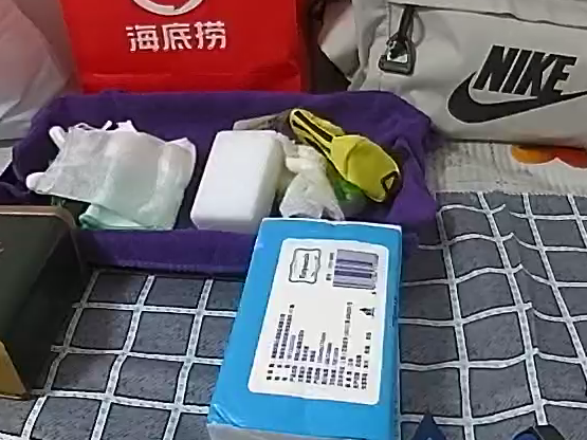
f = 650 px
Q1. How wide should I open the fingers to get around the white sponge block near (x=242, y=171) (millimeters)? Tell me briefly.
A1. About 58mm, judging by the image.

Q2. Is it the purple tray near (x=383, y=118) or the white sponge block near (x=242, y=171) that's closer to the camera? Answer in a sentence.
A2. The white sponge block is closer.

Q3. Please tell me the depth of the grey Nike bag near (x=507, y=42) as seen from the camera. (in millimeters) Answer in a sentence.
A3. The depth is 512mm.

